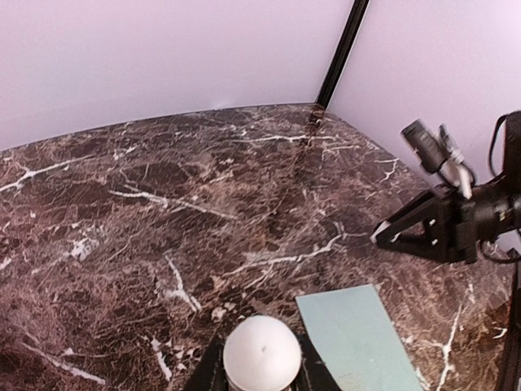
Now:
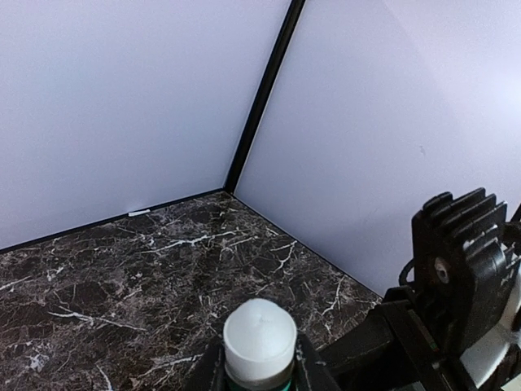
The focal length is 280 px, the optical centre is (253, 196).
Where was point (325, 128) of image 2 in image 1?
[429, 40]
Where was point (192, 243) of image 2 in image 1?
[290, 139]
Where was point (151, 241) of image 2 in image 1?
[243, 132]
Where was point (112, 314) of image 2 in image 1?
[194, 197]
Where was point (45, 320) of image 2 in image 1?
[103, 199]
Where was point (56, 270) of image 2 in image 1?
[126, 150]
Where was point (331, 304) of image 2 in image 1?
hidden
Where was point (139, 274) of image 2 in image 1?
[230, 160]
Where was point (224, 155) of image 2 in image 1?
[319, 64]
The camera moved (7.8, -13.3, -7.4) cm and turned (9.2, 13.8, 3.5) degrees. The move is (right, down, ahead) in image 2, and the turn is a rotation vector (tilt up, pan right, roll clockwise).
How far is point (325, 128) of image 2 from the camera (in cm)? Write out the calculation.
Match in image 1: (429, 40)
Lens distortion: too large to triangulate
Estimated depth ≈ 77.4 cm
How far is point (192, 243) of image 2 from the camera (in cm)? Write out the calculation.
Match in image 1: (290, 139)
Lens distortion: small
With the camera's turn undone = (290, 139) rotated by (-9.2, -13.8, -3.5) degrees = (220, 185)
Disparity in y = 185 − 243 = -58 px
Pixels from centre = 185 − 196 = -11 px
Depth = (focal length × move down − pixels from centre × move ahead) / disparity = (280 × (-13.3) − (-11) × (-7.4)) / (-58) = (-3724 − 81.4) / (-58) = -3805.4 / (-58) = 65.6 cm
